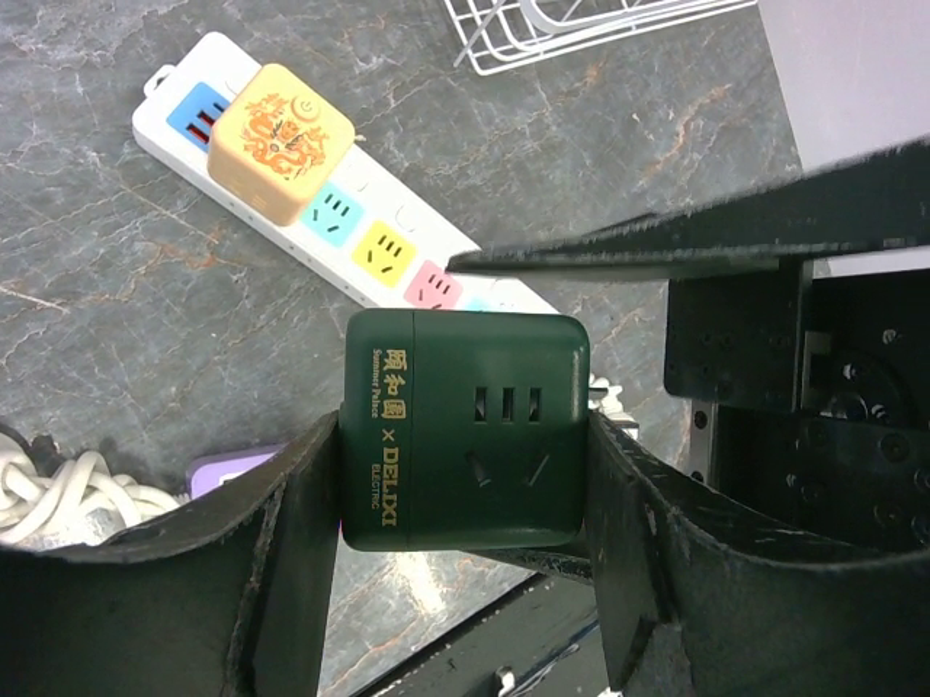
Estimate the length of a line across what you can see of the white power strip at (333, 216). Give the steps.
Real size ≈ 8.0 cm
Edge pixels: (298, 259), (377, 164)
Size in the image = sqrt((377 - 298)^2 + (259 - 164)^2) = 124 px
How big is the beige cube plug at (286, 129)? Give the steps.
Real size ≈ 7.1 cm
Edge pixels: (237, 196), (315, 92)
Size in the image = sqrt((315 - 237)^2 + (196 - 92)^2) = 130 px
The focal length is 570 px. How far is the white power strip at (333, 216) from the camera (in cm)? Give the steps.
Depth = focal length * real size / size in the image = 570 * 8.0 / 124 = 36.8 cm
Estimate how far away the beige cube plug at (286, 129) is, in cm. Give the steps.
Depth = focal length * real size / size in the image = 570 * 7.1 / 130 = 31.1 cm
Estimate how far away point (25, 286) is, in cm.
30.6
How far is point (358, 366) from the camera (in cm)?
12.5
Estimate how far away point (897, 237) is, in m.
0.111
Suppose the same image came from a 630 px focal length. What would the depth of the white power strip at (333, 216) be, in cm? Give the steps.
Depth = focal length * real size / size in the image = 630 * 8.0 / 124 = 40.6 cm
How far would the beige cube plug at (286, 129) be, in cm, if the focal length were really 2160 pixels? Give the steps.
Depth = focal length * real size / size in the image = 2160 * 7.1 / 130 = 118.0 cm
